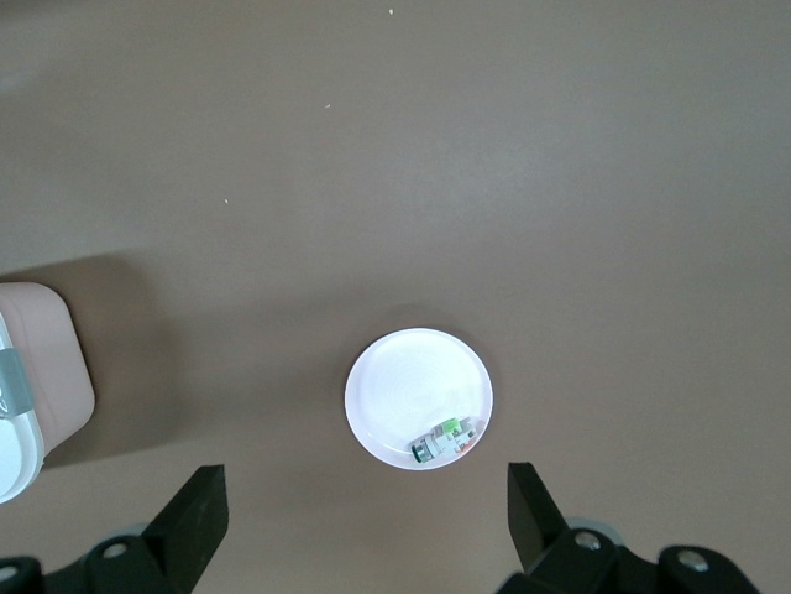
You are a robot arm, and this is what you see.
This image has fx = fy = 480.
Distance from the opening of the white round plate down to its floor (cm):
1.2
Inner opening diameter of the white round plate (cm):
17.1
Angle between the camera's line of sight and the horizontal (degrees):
82
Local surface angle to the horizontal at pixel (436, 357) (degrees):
3
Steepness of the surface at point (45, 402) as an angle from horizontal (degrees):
78
